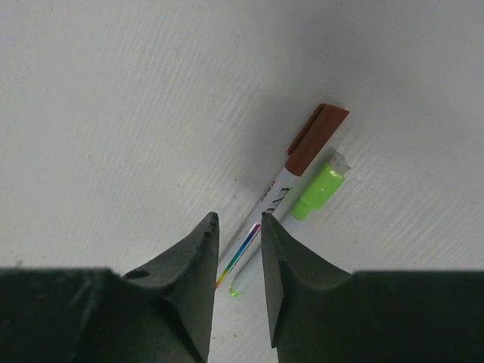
Would a 2 cm advance of the TCP along its approach vector fall short of the red pen cap? Reply YES or NO.
YES
How far sideways must you move the gripper to be aligned with the red pen cap in cm?
right by 4.4 cm
